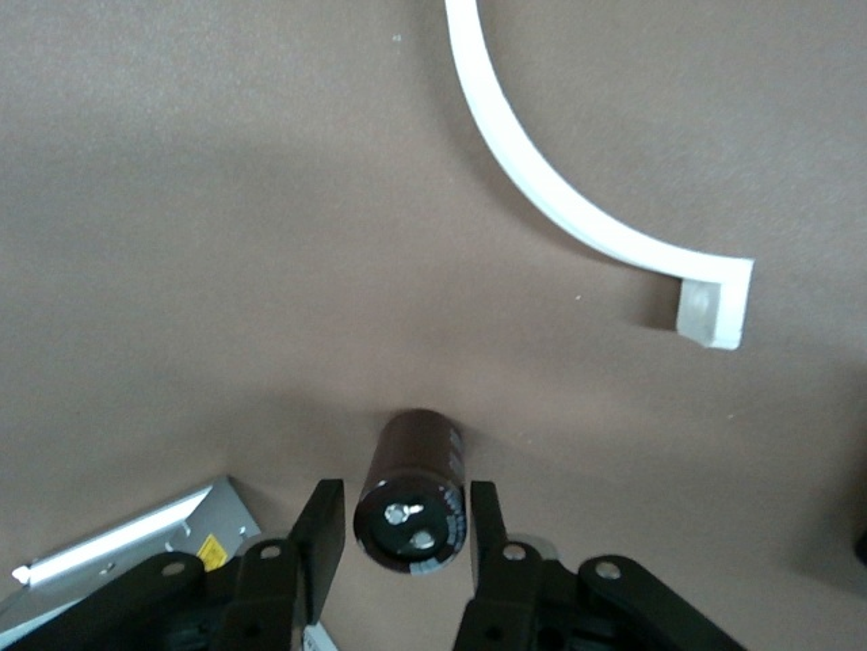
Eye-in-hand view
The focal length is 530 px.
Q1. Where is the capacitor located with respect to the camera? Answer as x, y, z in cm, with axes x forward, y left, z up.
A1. 13.2, 0.6, -4.1

